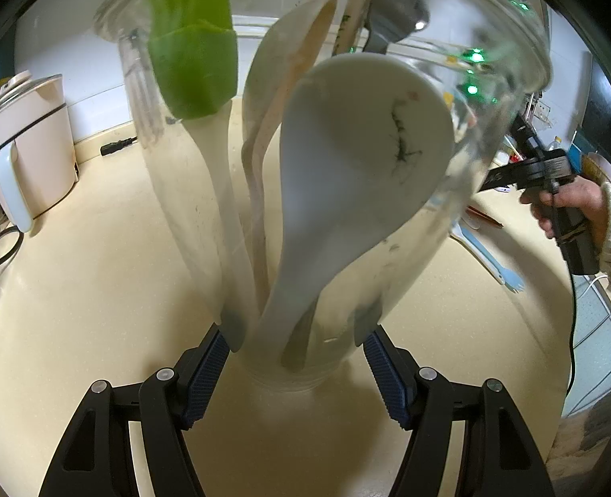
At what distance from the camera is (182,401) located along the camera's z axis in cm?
5.9

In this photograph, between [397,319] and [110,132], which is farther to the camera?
[110,132]

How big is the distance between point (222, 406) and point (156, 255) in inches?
5.06

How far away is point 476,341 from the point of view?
14.1cm

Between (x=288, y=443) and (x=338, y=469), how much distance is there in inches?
1.17

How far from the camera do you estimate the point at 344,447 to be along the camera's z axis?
0.093 meters

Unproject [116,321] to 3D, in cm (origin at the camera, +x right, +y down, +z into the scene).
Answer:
(-12.9, 4.9, 12.6)

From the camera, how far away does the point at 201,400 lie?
6.8cm

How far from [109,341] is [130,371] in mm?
30

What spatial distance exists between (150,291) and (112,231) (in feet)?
0.327

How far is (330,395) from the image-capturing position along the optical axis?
0.114 metres

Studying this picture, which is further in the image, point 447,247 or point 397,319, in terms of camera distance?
point 447,247

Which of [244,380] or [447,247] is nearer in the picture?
[244,380]

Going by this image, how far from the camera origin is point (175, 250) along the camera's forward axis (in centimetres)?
17.8

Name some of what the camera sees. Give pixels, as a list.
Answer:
- big white plastic rice paddle [350, 161]
- clear plastic fork [469, 126]
- pale wooden spoon [302, 70]
- cream-yellow countertop [82, 309]
- bright green silicone spatula [194, 70]
- tall clear glass jar [386, 266]

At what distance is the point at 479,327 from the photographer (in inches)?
5.89

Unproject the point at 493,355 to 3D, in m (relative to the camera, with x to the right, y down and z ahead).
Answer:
(0.143, 0.077, 0.132)

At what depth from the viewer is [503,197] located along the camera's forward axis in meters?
0.355
